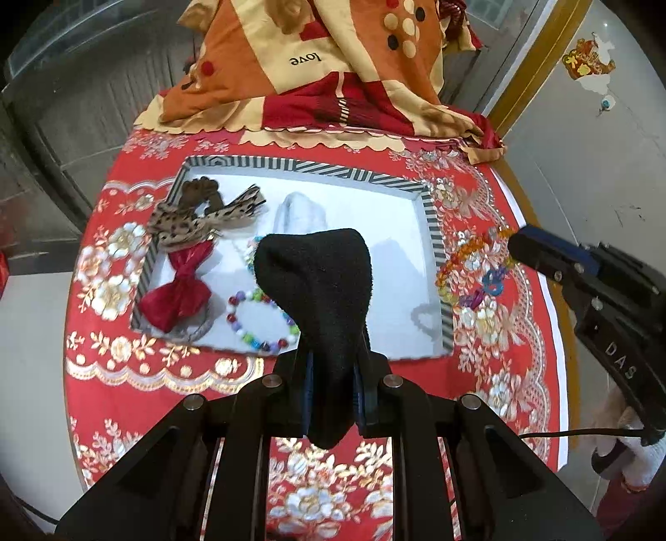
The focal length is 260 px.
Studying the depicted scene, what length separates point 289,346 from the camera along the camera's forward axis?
0.244 meters

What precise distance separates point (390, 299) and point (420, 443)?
23.9 centimetres

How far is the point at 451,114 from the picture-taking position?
16.24 inches

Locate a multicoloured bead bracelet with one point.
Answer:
[260,318]

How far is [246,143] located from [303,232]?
0.209 metres

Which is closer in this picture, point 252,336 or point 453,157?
point 252,336

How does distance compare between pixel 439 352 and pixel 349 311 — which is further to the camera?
pixel 439 352

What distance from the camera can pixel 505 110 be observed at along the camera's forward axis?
0.562 metres

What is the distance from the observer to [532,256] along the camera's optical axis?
0.108 m

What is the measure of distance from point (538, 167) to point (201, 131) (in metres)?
0.892

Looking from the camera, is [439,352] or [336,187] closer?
[439,352]

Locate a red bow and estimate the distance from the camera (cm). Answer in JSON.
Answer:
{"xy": [177, 291], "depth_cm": 21.6}

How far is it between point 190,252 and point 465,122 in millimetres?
550

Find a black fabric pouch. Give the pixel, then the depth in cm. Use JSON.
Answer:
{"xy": [321, 291], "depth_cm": 9.6}

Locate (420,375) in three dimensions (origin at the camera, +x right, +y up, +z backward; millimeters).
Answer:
(102, -116, -259)

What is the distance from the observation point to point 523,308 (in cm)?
32.3

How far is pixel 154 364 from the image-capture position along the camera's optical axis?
21.1 centimetres

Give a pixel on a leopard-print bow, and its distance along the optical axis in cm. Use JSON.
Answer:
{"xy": [200, 221], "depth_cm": 25.6}

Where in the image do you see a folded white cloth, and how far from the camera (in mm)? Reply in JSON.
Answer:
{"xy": [298, 217], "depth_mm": 256}

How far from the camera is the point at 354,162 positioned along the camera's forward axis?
36.7 centimetres

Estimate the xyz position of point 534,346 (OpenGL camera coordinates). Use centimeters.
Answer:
(32.8, -11.9, -30.1)

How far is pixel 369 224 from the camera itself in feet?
1.051
